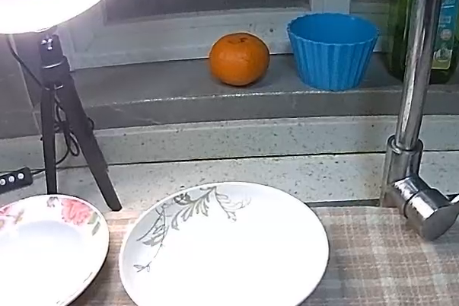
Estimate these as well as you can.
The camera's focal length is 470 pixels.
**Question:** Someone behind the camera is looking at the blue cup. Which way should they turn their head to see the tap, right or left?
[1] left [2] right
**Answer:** [2] right

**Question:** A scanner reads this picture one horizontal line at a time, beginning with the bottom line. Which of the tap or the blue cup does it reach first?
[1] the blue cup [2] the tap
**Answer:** [2] the tap

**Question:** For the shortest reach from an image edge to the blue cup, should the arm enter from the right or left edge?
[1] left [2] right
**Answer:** [2] right

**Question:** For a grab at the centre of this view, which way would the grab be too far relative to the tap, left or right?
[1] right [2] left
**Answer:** [2] left

